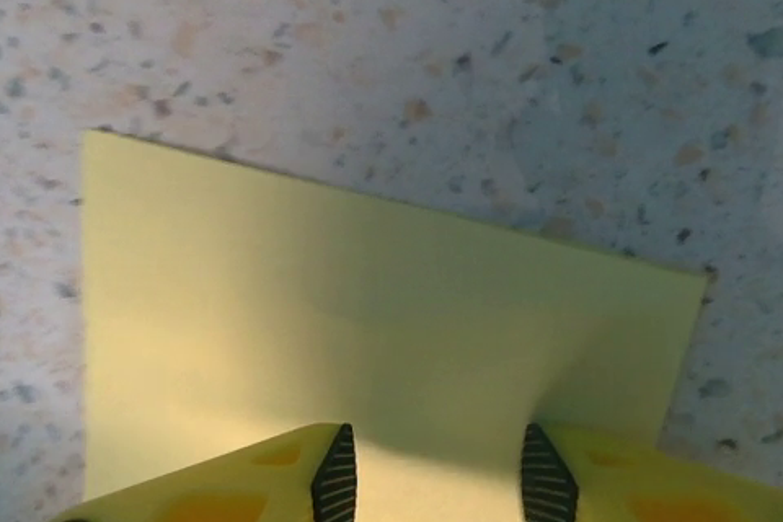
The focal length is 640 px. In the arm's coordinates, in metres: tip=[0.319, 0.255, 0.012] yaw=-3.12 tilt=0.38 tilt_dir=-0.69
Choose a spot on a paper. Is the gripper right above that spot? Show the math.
Paper: pixel (261, 302)
Going straight down, the gripper lands at: (448, 444)
Offset right in the picture ~ -0.030 m
Offset up in the picture ~ 0.020 m
Picture right, in the arm's axes = (cos(yaw), sin(yaw)) = (cos(-3.12), sin(-3.12)) = (-1.000, -0.022)
Picture up, in the arm's axes = (-sin(yaw), cos(yaw)) = (0.022, -1.000)
Move = offset right * picture right + offset up * picture up = -0.030 * (-1.000, -0.022) + 0.020 * (0.022, -1.000) = (0.030, -0.019) m
New position = tip + move = (0.319, 0.255) + (0.030, -0.019) = (0.349, 0.236) m
Distance to move = sqrt(0.030**2 + (-0.019)**2) = 0.036 m
Lined up (within 0.02 m)? 0.036 >= 0.02, so no
